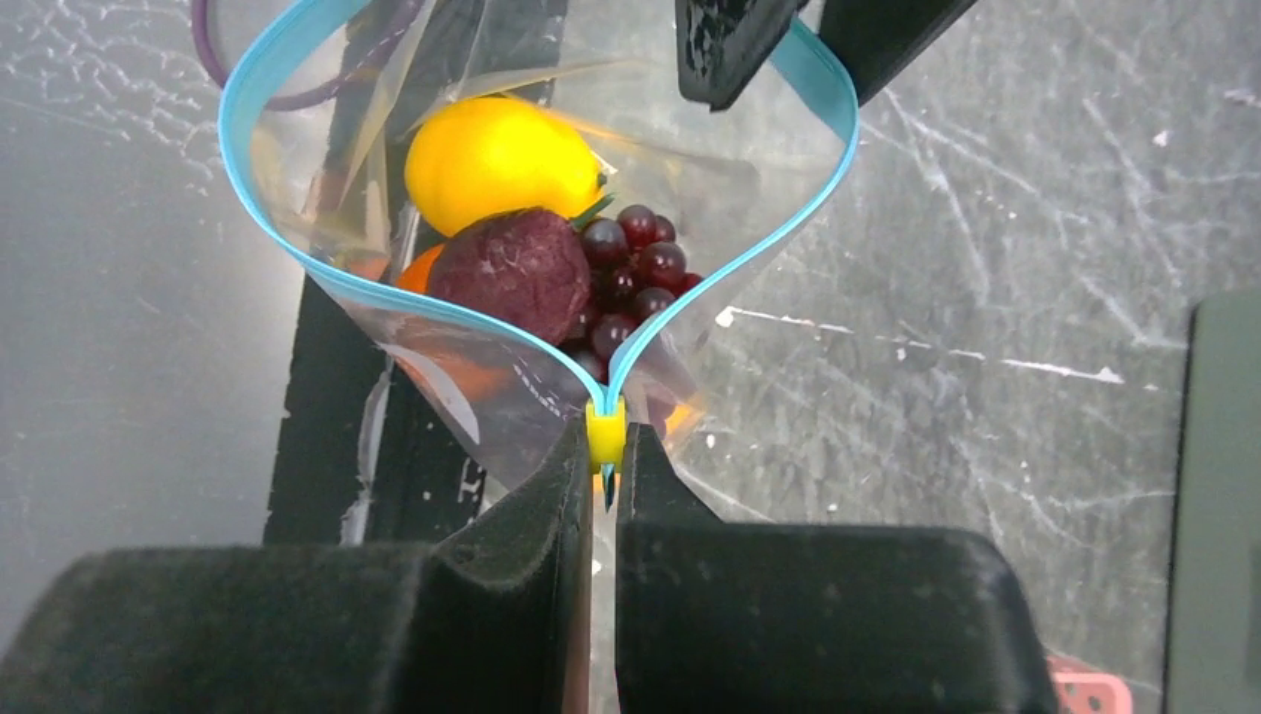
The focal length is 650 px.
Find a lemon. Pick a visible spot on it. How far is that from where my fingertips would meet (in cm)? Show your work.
Where the fingertips would meet: pixel (617, 435), depth ≈ 14.9 cm
Lemon: pixel (501, 159), depth ≈ 25.0 cm
Forward = object depth − fingertip depth = 25.0 − 14.9 = 10.1 cm
Right of the fingertips ≈ -4.9 cm
Down from the fingertips ≈ -9.4 cm
Distance = √(forward² + right² + down²) = √(10.1² + (-4.9)² + (-9.4)²) = 14.6 cm
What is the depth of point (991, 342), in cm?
44.2
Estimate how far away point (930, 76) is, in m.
0.434
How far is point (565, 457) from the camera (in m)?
0.115
